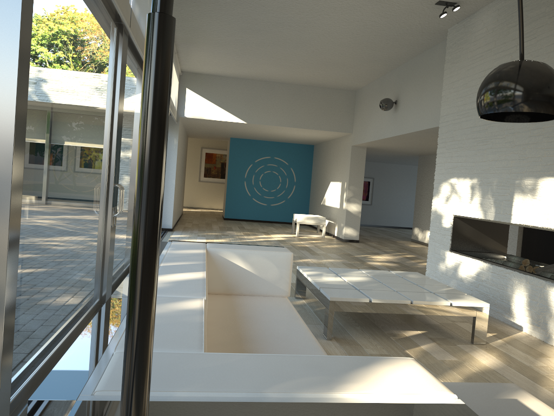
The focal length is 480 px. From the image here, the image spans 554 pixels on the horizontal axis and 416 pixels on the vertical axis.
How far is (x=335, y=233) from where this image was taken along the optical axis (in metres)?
10.4

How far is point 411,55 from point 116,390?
22.4 feet

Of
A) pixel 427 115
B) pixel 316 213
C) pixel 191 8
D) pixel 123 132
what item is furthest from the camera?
pixel 316 213

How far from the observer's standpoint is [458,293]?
12.6 ft

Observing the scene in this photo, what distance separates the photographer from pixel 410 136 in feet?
24.1

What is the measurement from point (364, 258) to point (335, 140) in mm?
4030

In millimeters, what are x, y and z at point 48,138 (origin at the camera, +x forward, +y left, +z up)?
(2075, 988, 272)

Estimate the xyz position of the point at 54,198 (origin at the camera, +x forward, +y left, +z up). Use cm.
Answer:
(222, 103, 2)

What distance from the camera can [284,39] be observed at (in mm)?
6603

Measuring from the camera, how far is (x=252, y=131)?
1086 cm

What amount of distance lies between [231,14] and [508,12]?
3.04 metres

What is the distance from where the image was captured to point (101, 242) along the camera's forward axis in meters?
3.37

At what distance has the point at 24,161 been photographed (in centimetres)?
182

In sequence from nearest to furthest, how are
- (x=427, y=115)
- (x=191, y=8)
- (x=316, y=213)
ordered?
1. (x=191, y=8)
2. (x=427, y=115)
3. (x=316, y=213)

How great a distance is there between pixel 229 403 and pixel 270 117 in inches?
344

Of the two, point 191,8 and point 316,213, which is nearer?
point 191,8

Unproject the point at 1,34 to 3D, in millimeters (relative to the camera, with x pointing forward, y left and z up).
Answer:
(1580, 906, 549)

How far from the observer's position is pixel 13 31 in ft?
5.20

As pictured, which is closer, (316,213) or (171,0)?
(171,0)

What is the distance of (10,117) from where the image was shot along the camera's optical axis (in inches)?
62.8

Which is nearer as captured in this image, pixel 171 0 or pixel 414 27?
pixel 171 0

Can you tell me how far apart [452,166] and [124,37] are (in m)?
3.70

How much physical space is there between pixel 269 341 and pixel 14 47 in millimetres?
1500
